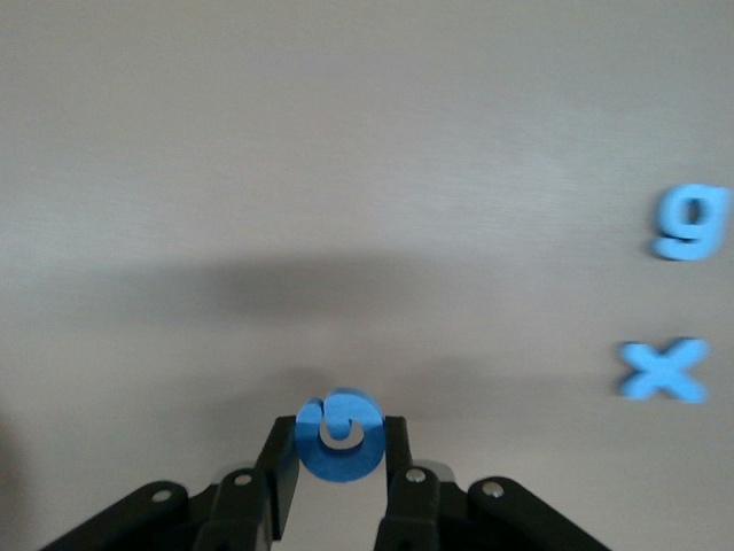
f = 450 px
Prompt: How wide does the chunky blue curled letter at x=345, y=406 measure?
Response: 0.030m.

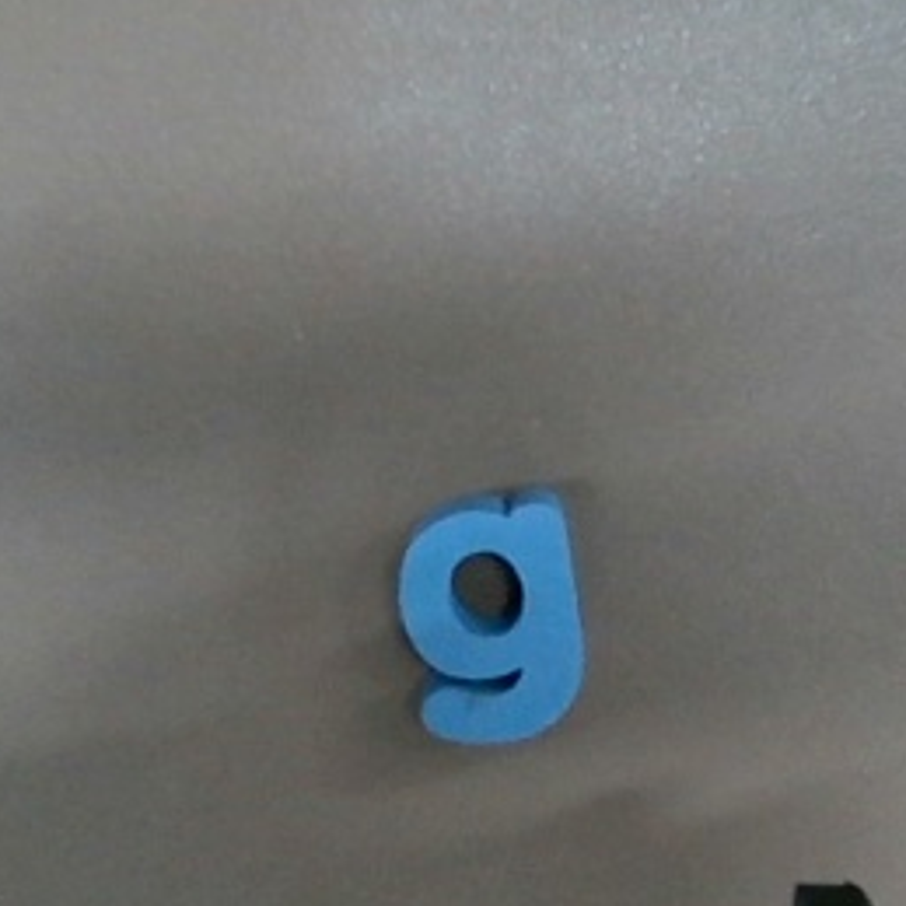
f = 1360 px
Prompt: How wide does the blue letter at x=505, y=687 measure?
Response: 0.023m.

